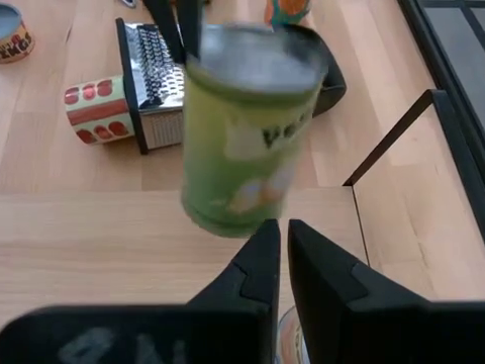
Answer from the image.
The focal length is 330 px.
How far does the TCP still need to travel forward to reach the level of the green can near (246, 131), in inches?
1.9 in

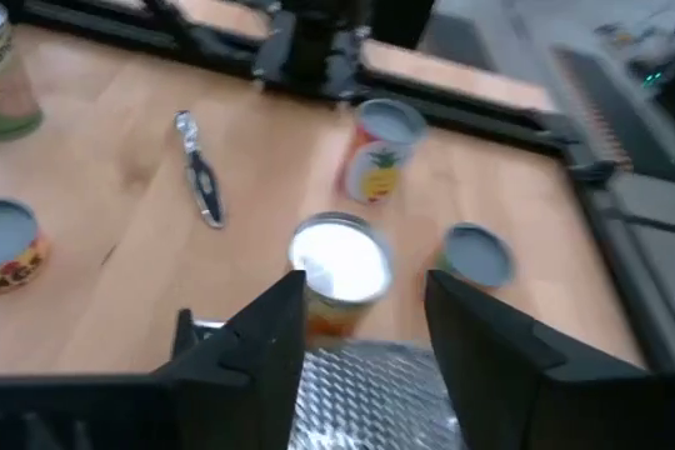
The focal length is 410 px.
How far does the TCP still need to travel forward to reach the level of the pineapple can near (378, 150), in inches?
10.7 in

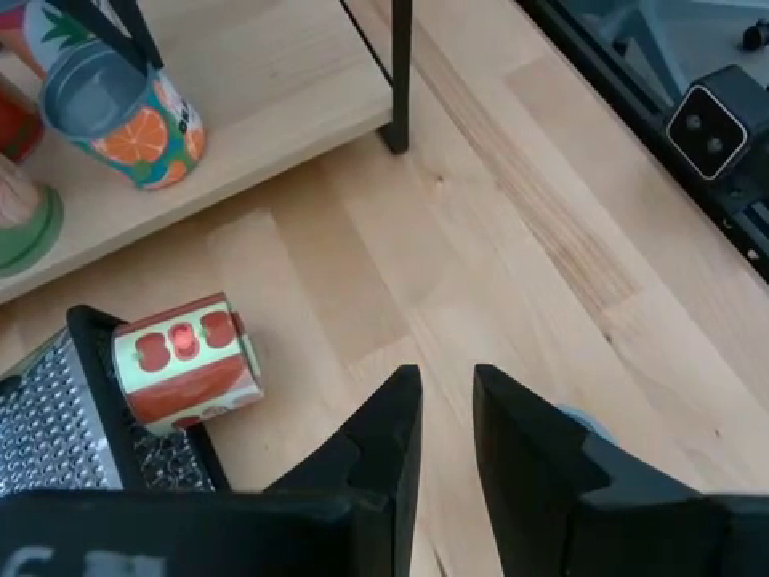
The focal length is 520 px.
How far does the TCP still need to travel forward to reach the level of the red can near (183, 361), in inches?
5.1 in

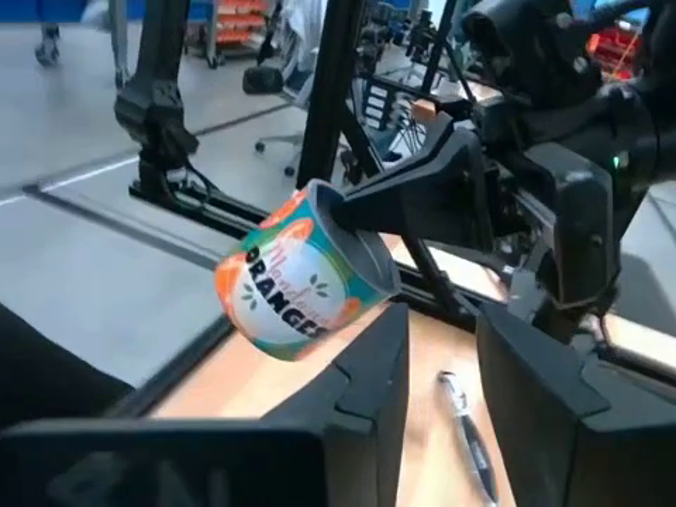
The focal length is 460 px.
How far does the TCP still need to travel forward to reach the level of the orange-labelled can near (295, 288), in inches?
2.9 in

